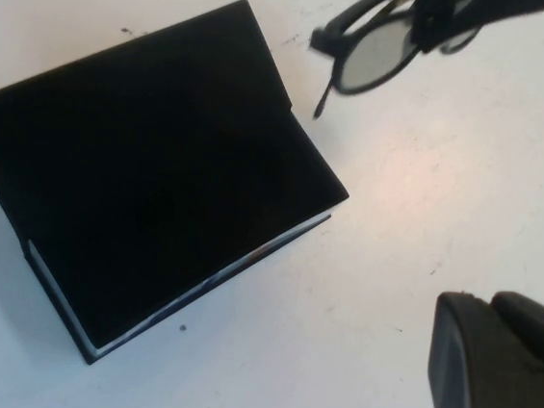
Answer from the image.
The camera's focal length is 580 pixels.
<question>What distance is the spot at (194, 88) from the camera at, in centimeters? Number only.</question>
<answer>32</answer>
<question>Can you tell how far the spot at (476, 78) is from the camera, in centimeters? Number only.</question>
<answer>45</answer>
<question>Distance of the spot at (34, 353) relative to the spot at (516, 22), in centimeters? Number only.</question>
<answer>43</answer>
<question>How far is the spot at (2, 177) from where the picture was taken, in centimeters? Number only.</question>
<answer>27</answer>
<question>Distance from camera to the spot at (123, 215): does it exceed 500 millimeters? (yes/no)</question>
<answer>no</answer>
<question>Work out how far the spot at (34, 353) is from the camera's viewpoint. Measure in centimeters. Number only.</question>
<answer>30</answer>
